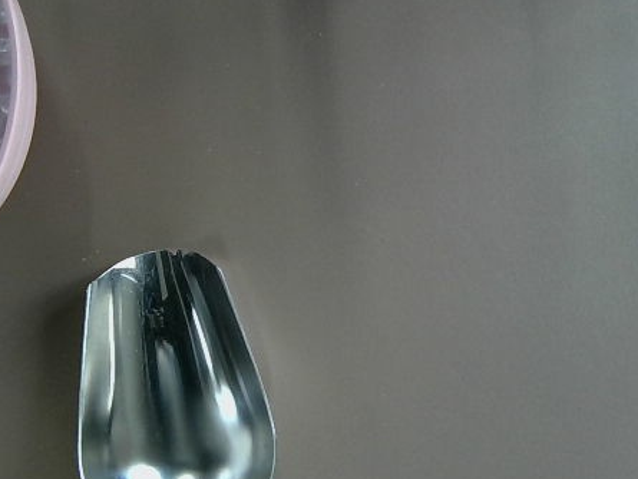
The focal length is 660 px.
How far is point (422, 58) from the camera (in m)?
0.352
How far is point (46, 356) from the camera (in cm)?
36.7
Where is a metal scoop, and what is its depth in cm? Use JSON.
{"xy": [174, 430], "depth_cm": 33.9}
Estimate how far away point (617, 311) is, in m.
0.360
